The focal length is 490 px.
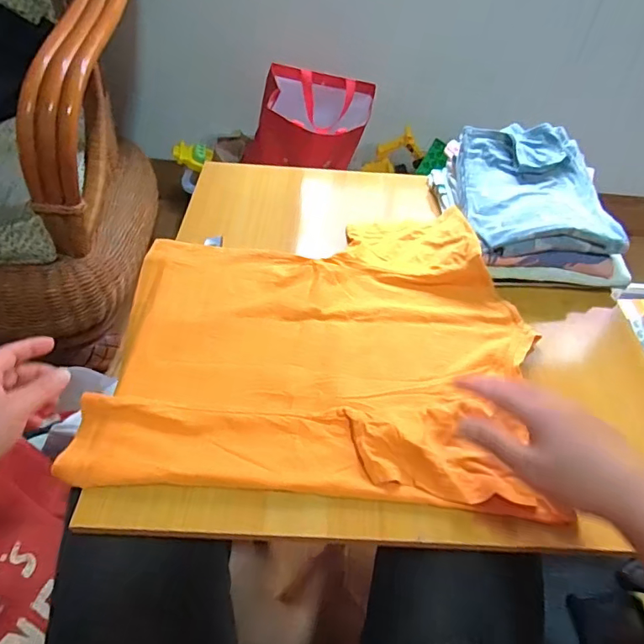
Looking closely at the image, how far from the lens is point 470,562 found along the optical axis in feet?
1.46

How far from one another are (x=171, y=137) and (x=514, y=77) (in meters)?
1.01

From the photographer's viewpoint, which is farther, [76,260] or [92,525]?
[76,260]

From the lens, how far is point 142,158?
124.0 cm

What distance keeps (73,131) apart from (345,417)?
657 mm

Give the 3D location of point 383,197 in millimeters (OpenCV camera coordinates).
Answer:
(105, -210, 820)

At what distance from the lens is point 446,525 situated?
430 millimetres

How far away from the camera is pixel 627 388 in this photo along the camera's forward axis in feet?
1.77

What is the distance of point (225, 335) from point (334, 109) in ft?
2.78

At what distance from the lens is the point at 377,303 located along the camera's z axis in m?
0.61

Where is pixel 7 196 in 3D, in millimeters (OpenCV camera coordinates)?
(-548, -219, 851)

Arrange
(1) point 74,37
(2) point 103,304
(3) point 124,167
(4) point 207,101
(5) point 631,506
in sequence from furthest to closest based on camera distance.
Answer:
(4) point 207,101
(3) point 124,167
(2) point 103,304
(1) point 74,37
(5) point 631,506

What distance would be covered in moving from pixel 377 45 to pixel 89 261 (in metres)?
1.02

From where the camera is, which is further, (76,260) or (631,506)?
(76,260)

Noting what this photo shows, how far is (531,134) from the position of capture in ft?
2.40

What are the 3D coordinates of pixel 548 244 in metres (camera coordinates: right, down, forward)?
(0.282, -0.097, 0.601)

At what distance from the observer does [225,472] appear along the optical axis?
1.452ft

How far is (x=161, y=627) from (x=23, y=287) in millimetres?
627

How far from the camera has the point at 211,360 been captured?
526mm

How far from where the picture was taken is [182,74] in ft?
4.53

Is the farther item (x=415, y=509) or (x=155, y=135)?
(x=155, y=135)

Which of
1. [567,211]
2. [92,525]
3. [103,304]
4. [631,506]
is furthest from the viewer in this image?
[103,304]

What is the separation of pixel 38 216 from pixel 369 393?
666mm
